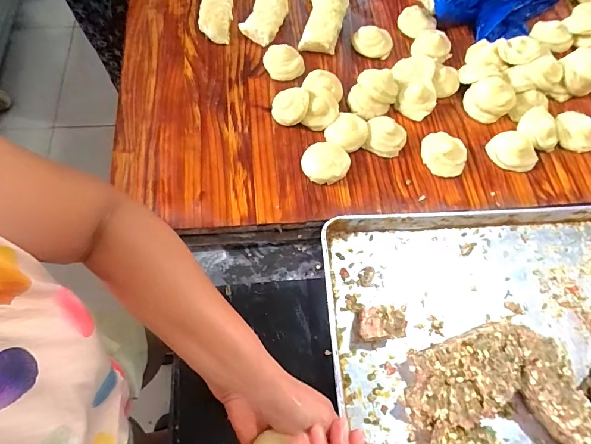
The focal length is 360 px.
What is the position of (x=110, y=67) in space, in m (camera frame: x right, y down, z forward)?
(-0.606, -0.507, 1.187)

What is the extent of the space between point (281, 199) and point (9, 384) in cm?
47.3

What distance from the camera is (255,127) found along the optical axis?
700 mm

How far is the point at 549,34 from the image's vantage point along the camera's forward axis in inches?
32.94

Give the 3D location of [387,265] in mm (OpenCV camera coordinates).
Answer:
(160, 76, 640)

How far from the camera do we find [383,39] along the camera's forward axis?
781mm

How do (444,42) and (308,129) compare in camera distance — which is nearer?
(308,129)

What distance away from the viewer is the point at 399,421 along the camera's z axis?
1.793ft

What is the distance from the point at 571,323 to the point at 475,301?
0.161 meters

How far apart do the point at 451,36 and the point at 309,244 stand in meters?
0.591

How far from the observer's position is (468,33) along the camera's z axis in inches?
32.65

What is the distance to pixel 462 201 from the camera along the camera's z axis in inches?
26.52

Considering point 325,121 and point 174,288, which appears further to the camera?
point 325,121

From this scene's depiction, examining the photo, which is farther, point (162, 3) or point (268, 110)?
point (162, 3)

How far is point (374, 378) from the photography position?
0.568 metres

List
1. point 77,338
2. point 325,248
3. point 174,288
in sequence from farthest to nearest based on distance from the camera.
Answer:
point 325,248 > point 174,288 > point 77,338

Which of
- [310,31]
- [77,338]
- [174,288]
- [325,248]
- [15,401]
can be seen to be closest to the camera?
[15,401]

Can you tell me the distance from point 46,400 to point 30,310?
6.1cm

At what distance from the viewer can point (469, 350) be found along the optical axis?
0.542 meters

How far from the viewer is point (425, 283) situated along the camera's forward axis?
0.632 m

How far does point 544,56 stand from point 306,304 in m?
0.696

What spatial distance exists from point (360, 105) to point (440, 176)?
20.8cm

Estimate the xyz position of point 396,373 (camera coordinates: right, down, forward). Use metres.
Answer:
(0.159, 0.240, 0.573)
